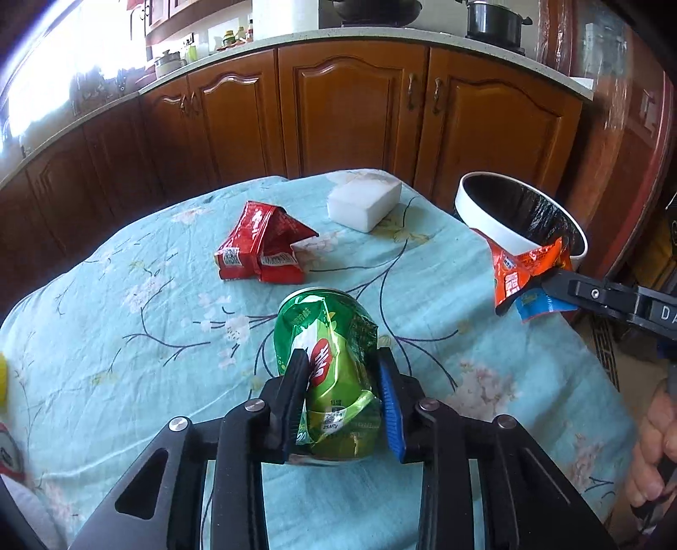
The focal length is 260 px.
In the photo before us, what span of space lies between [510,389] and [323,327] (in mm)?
133

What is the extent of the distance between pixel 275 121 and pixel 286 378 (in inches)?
34.90

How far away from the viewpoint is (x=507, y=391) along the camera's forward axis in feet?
0.451

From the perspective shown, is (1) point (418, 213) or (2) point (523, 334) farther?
(1) point (418, 213)

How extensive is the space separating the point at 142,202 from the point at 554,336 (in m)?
1.609

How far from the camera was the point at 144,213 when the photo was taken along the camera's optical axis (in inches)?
43.14

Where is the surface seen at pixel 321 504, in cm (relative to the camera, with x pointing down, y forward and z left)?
(11.3, 10.2, 1.0)

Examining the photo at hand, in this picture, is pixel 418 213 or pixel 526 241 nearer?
pixel 526 241

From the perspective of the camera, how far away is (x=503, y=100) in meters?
0.442

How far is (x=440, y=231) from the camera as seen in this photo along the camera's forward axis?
24.8 centimetres

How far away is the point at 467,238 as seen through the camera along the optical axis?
9.45 inches

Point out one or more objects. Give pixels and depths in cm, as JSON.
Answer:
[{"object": "crushed green can", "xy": [328, 338], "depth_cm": 11.0}, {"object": "white block", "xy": [364, 203], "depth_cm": 23.5}, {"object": "red wrapper", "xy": [262, 249], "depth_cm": 19.4}, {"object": "teal tablecloth", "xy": [126, 317], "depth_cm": 18.2}]

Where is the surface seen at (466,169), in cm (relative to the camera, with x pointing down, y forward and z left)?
(-34.0, 63.3, -36.2)

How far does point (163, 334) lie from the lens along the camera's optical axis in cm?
17.3

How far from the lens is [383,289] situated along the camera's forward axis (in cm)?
20.2

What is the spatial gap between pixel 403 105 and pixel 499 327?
0.659m

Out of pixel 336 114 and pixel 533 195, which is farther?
pixel 336 114

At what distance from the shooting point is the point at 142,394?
0.138m
